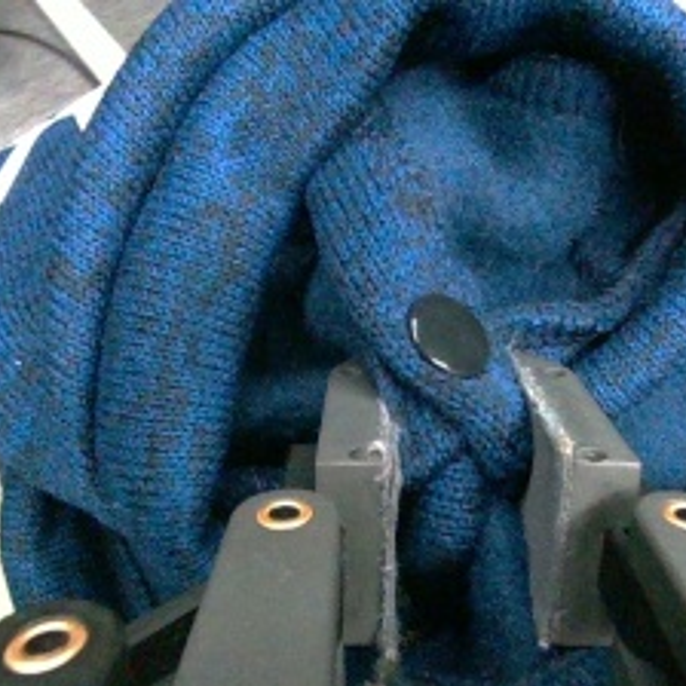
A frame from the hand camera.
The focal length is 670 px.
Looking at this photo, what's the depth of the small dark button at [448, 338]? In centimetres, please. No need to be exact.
9 centimeters.
